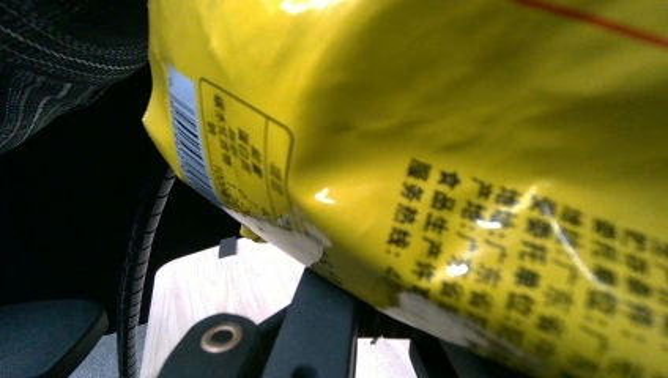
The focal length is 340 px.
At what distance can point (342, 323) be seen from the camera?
0.227 feet

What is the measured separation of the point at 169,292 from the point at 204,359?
0.346 m

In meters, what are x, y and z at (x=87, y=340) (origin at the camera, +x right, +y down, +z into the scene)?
(-0.183, 0.113, 0.252)

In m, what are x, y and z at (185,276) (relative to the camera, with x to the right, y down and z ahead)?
(-0.168, 0.099, 0.387)

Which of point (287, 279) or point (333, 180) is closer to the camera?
point (333, 180)

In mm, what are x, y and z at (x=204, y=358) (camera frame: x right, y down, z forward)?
(-24, 31, 62)

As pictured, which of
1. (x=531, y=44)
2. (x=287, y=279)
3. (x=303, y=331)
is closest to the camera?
(x=531, y=44)

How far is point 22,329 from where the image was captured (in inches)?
9.99

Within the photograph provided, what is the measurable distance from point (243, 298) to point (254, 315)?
0.033 m

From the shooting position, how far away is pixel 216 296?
341mm

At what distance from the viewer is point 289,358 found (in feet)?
0.199

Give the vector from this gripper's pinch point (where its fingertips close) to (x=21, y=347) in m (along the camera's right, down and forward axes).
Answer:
(-0.226, 0.104, 0.125)

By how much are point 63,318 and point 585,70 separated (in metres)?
0.346

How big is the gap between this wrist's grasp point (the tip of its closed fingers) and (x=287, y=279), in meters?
0.259

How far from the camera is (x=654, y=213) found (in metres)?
0.047

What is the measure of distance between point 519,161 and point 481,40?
19mm

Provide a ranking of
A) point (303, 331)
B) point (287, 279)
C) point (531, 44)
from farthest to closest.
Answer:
point (287, 279)
point (303, 331)
point (531, 44)

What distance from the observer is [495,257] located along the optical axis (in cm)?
5.1

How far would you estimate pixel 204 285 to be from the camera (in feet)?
1.191

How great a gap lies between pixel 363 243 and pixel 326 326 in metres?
0.022

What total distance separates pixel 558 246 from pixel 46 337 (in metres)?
0.323

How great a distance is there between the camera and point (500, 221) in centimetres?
5.2

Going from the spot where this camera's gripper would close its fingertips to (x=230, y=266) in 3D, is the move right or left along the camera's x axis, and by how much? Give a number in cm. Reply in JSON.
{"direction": "left", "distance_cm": 12.6}

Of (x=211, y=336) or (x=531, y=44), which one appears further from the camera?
(x=211, y=336)

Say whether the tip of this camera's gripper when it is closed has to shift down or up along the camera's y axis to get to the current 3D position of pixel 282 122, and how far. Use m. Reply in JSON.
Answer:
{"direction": "up", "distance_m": 0.018}

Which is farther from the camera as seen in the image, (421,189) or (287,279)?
(287,279)

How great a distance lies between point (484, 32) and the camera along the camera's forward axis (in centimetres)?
4.7
